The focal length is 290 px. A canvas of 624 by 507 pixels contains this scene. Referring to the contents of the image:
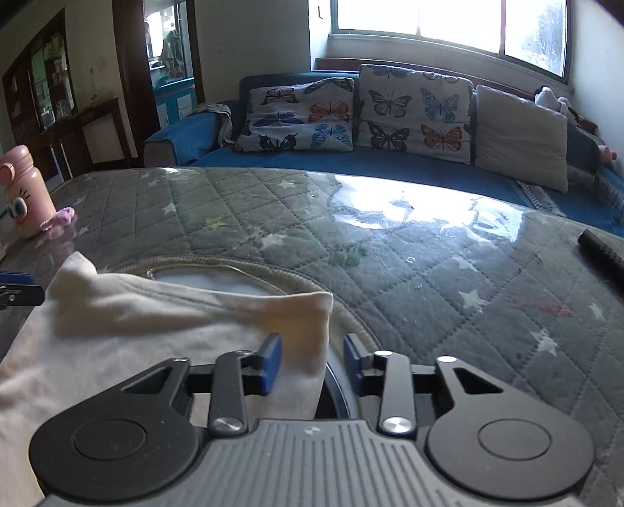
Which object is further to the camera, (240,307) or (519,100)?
(519,100)

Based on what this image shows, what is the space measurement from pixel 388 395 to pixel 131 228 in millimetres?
334

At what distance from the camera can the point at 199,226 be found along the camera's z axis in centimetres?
28.5

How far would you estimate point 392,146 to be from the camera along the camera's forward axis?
133.4 centimetres

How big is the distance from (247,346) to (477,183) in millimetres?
1291

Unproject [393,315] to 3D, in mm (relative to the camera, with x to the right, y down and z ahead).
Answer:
(56, 32, 195)

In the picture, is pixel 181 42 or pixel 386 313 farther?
pixel 181 42

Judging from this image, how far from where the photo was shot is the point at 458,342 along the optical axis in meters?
0.174

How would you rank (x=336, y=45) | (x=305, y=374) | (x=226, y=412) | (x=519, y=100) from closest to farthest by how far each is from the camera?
(x=226, y=412) < (x=305, y=374) < (x=519, y=100) < (x=336, y=45)

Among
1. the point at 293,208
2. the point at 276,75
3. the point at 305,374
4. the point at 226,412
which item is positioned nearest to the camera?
the point at 226,412

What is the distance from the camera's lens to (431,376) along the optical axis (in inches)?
3.24

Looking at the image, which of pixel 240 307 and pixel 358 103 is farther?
pixel 358 103

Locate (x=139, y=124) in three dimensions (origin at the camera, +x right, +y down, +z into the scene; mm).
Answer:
(-1531, -1288, 1993)

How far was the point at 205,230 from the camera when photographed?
0.914 ft

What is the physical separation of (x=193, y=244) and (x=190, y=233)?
2.3 centimetres

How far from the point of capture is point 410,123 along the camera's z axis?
126.9 cm

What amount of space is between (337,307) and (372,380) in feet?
0.369

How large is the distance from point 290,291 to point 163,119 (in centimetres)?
319.9

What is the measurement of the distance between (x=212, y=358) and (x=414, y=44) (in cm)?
239.7

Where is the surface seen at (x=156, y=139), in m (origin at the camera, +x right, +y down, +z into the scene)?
(-0.726, -0.606, 1.108)

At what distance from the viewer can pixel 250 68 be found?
1504mm

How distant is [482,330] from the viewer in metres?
0.179

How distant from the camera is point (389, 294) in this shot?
0.687 feet
